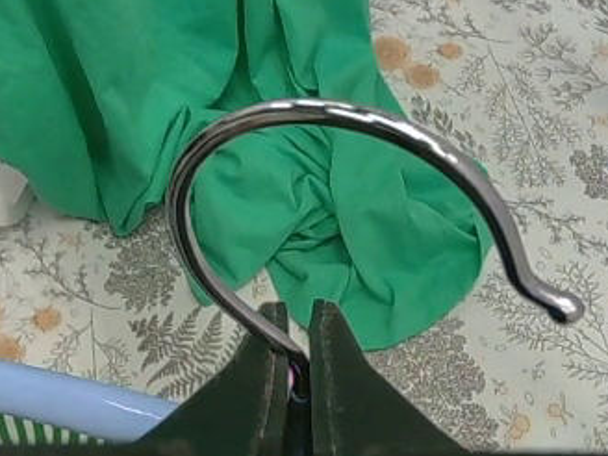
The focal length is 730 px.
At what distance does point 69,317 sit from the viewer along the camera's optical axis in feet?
1.781

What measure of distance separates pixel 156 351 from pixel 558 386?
279 mm

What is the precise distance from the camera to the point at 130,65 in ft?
1.599

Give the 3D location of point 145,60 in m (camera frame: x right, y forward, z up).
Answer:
(-0.110, 0.507, 0.117)

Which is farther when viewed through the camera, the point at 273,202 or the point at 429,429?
the point at 273,202

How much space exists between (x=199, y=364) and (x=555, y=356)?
0.246m

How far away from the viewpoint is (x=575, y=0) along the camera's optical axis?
0.665m

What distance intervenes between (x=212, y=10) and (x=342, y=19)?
114mm

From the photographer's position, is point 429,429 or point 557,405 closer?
point 429,429

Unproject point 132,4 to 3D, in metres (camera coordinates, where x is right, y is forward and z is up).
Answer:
(-0.110, 0.466, 0.143)

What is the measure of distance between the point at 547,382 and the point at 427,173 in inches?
6.78

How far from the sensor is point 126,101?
49.7 centimetres

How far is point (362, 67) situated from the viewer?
0.585 metres

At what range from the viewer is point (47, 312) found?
547 mm

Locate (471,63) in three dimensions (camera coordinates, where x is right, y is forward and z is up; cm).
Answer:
(14.7, 63.6, 14.4)

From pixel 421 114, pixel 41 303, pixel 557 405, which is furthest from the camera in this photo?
pixel 421 114

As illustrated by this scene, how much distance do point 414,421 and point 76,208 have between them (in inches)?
20.27

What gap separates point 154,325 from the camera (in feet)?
1.751

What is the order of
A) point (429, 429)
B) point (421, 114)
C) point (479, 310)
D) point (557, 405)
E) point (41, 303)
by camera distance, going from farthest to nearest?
point (421, 114) > point (41, 303) > point (479, 310) > point (557, 405) > point (429, 429)

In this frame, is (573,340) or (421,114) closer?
(573,340)

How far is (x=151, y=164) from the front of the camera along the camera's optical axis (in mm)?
523

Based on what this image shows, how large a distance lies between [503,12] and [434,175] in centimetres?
21.4

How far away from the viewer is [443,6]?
675 millimetres
